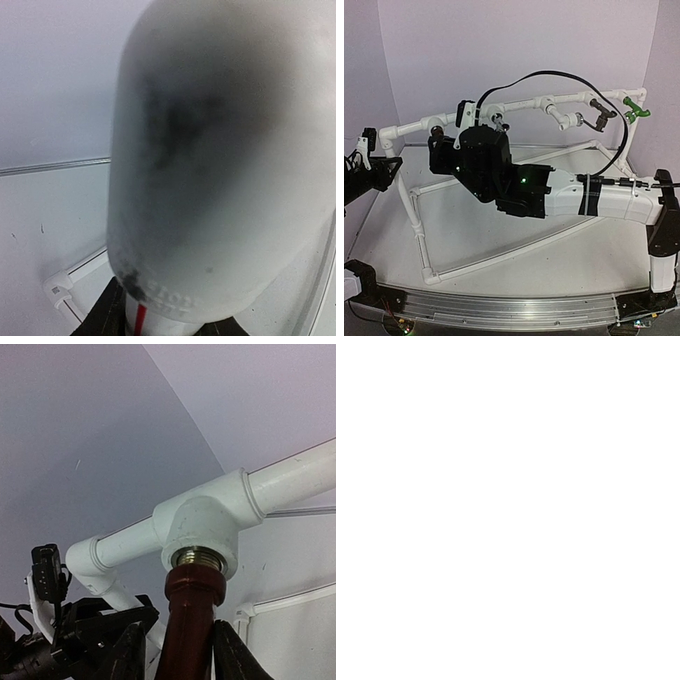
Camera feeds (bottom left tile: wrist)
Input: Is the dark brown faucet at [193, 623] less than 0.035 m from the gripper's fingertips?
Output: Yep
